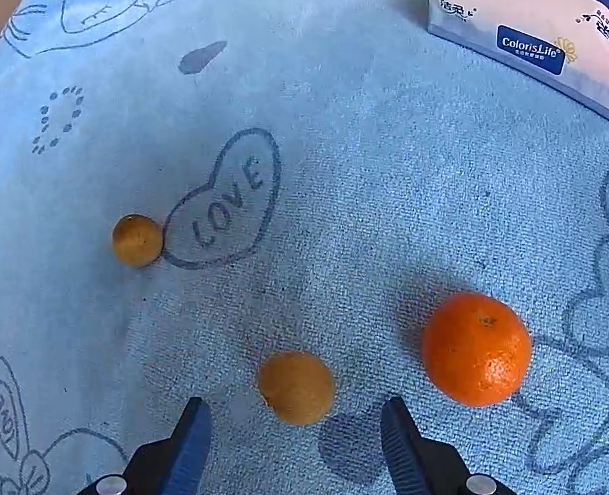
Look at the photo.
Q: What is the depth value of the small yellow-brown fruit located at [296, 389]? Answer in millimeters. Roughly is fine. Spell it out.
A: One hundred thirty-four millimetres.
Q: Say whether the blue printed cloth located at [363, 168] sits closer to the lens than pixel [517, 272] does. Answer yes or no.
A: No.
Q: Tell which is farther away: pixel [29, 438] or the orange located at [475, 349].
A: Pixel [29, 438].
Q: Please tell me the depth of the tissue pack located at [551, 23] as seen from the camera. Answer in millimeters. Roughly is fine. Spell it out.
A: One hundred fifty-four millimetres.
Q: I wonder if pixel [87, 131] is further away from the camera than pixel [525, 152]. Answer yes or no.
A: Yes.
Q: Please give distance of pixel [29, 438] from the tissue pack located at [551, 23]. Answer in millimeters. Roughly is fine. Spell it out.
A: Three hundred fifty-one millimetres.
